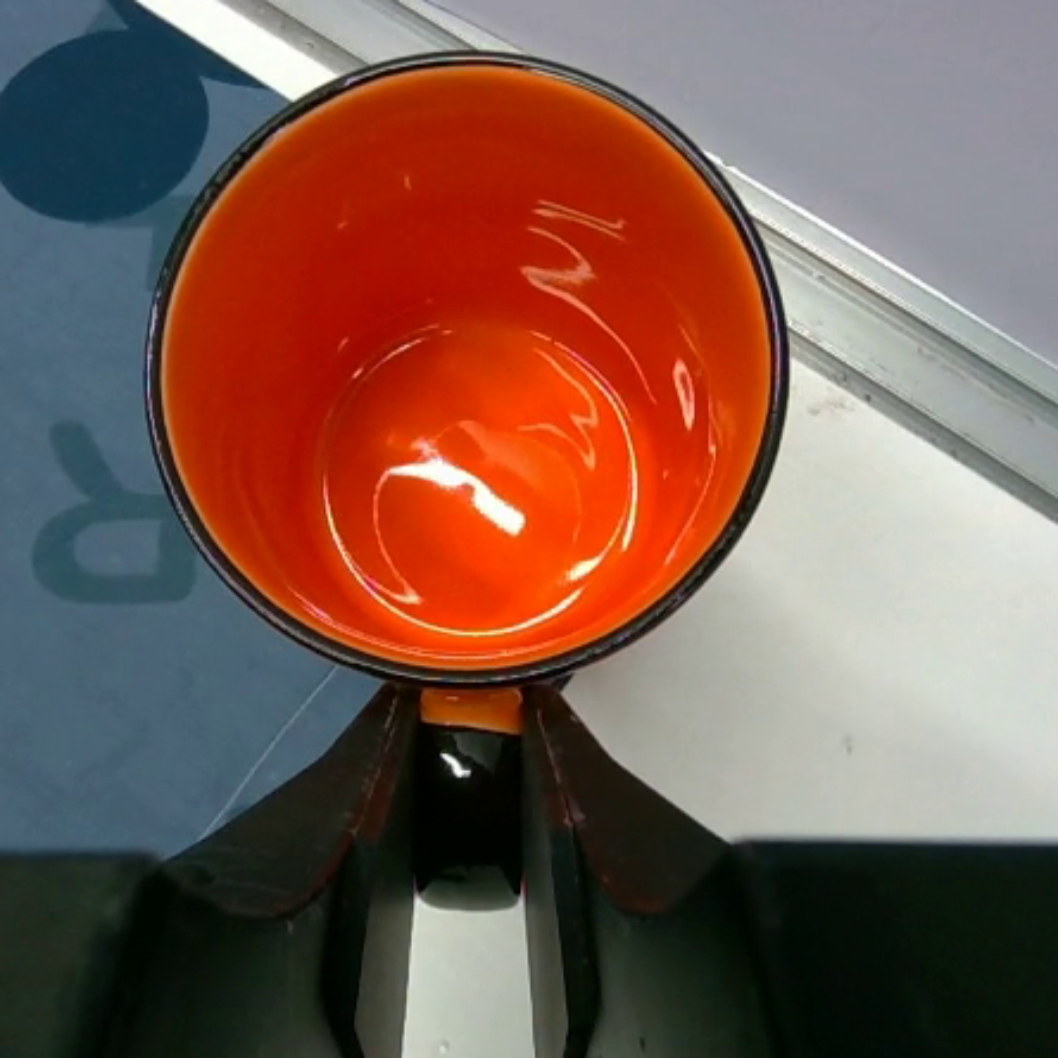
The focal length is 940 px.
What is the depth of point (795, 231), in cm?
29.1
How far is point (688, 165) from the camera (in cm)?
12.7
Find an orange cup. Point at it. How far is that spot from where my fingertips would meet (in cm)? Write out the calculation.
Where the fingertips would meet: at (467, 698), depth ≈ 14.9 cm
Orange cup: at (467, 357), depth ≈ 16.7 cm
Ahead = object depth − fingertip depth = 16.7 − 14.9 = 1.8 cm
Right of the fingertips ≈ 0.0 cm
Down from the fingertips ≈ -5.8 cm
Distance = √(ahead² + right² + down²) = √(1.8² + 0.0² + (-5.8)²) = 6.1 cm
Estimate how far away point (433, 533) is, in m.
0.164
